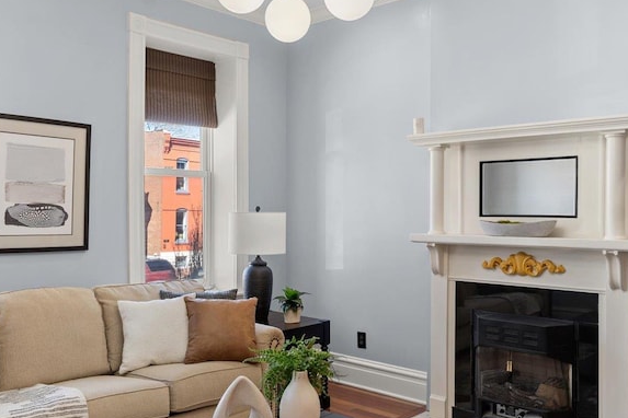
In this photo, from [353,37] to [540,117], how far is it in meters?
1.74

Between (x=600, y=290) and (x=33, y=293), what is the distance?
295 cm

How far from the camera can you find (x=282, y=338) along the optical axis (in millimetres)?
3481

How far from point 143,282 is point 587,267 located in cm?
279

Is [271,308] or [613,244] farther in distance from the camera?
[271,308]

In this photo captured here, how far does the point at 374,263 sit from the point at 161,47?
222cm

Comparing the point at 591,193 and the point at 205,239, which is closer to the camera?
the point at 591,193

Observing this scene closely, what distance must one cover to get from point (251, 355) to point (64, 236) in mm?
1374

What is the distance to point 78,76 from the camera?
12.0ft

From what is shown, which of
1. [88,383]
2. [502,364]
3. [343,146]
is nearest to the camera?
[88,383]

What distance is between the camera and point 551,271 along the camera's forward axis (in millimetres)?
3176

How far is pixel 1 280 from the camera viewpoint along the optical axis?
331 centimetres

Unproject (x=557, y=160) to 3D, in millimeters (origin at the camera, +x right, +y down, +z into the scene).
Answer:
(1352, -271, 3199)

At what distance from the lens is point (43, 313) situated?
2951 millimetres

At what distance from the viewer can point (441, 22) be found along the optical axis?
3.75 meters

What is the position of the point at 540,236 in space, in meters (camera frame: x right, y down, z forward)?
(1.24, 0.15, 3.14)

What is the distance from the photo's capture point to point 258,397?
2008 millimetres

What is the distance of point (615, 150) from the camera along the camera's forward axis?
9.51 feet

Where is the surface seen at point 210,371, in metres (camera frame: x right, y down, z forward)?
(-0.54, 0.86, 3.04)

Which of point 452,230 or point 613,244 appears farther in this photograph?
point 452,230

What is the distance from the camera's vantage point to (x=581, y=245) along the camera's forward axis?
116 inches

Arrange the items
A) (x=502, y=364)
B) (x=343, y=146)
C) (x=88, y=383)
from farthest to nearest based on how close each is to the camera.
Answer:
(x=343, y=146)
(x=502, y=364)
(x=88, y=383)

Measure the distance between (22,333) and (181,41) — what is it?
2.30 metres
